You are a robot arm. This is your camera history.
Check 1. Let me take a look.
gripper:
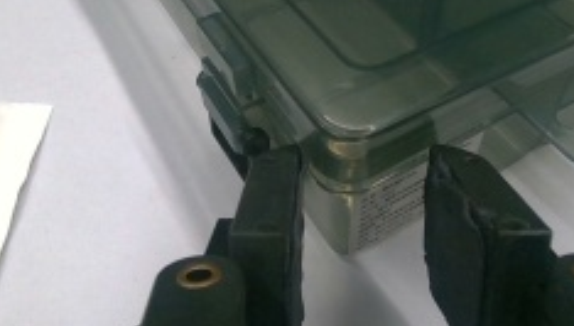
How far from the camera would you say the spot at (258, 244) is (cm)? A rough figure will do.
7

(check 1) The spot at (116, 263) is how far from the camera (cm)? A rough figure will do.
13

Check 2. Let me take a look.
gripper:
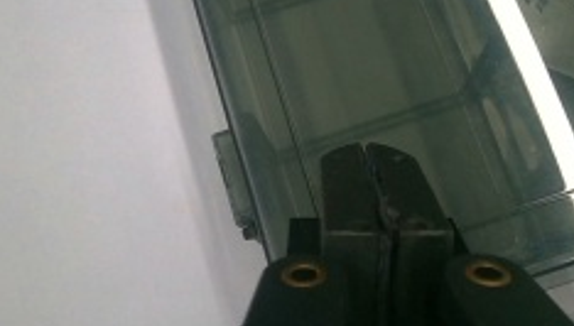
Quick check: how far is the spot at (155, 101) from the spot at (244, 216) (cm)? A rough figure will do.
6

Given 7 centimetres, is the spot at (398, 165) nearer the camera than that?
no

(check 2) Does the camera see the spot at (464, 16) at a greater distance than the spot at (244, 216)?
yes

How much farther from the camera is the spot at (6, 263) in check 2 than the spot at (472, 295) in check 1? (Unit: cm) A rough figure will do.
9

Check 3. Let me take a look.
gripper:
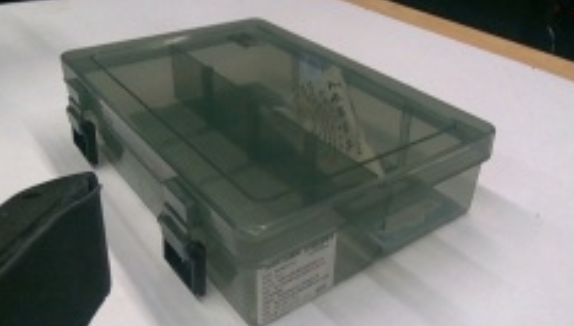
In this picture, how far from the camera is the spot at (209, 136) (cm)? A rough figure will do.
32

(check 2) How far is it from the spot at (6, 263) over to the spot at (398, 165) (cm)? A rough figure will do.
13

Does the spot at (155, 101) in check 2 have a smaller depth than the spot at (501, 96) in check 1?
no

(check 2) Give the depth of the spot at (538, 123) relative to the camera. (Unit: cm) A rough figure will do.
15

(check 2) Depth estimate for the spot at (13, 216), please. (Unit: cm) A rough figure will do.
17

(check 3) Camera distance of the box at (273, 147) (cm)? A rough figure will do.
27

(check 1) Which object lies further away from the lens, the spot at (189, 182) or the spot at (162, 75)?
spot at (162, 75)

